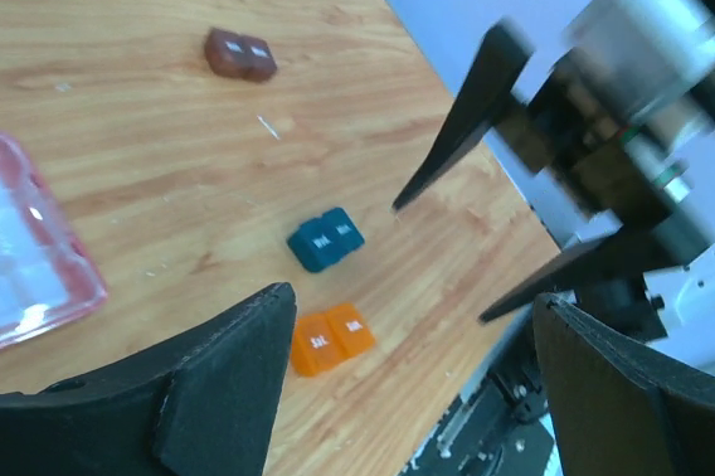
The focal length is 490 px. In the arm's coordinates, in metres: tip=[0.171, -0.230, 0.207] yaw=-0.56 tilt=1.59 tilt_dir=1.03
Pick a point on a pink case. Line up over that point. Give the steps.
Pink case: pixel (52, 286)
Going straight down, the gripper lands at: (172, 453)
Error right in the image ≈ -0.090 m
Error up in the image ≈ 0.061 m
Image right, in the arm's axes = (cos(yaw), sin(yaw)) = (cos(-0.56), sin(-0.56)) = (0.847, -0.531)
Image up, in the arm's axes = (-sin(yaw), cos(yaw)) = (0.531, 0.847)
Move = error right × image right + error up × image up = -0.090 × (0.847, -0.531) + 0.061 × (0.531, 0.847) = (-0.044, 0.099) m
Target = tip + move = (0.171, -0.230) + (-0.044, 0.099) = (0.127, -0.131) m
Distance to move = √((-0.044)² + 0.099²) = 0.108 m
Already lined up (within 0.02 m)? 0.108 ≥ 0.02, so no
